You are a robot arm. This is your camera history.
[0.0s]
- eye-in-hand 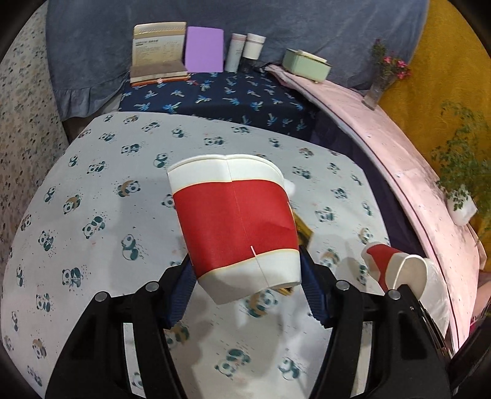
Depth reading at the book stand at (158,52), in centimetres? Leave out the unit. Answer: 51.1
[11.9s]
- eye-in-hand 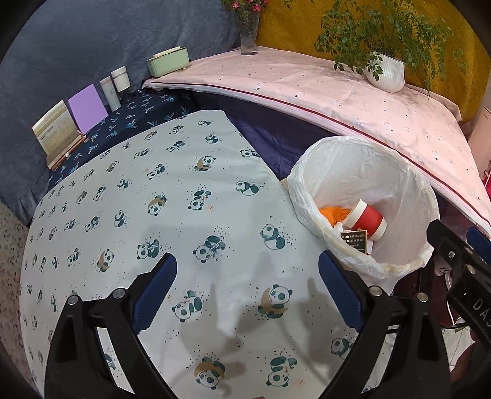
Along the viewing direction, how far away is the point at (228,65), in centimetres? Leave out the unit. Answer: 65.7
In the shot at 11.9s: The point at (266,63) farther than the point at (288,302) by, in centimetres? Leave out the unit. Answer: 48.1
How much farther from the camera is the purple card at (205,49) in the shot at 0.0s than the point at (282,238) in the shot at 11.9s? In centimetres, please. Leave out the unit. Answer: 38.3
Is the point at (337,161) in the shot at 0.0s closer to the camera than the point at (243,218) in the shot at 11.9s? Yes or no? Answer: No.
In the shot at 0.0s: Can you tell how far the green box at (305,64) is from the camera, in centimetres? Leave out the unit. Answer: 63.0
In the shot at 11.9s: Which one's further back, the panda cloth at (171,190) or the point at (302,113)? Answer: point at (302,113)
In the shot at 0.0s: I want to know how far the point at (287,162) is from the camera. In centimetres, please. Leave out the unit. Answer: 33.9
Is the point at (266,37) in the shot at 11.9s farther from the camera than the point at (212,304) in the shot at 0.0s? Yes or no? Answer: Yes.
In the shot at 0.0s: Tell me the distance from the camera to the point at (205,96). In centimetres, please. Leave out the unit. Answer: 50.1
